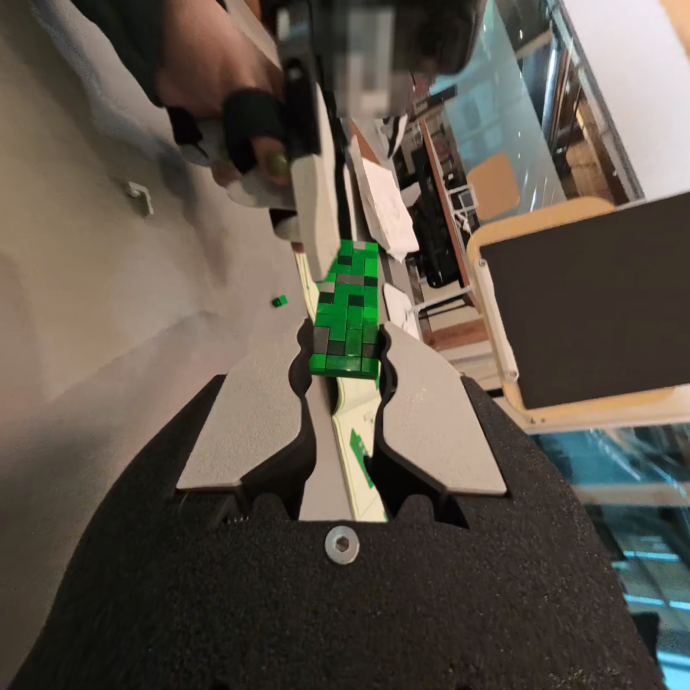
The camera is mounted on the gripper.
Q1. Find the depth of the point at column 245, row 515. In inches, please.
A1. 2.6 in

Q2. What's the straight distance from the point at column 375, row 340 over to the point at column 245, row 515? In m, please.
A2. 0.092 m

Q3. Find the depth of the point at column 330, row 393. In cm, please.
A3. 30.3 cm

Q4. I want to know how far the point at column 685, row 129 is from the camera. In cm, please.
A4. 279.9 cm

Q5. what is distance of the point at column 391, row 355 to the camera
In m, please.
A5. 0.103 m

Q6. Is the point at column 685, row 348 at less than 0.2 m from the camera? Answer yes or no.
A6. no

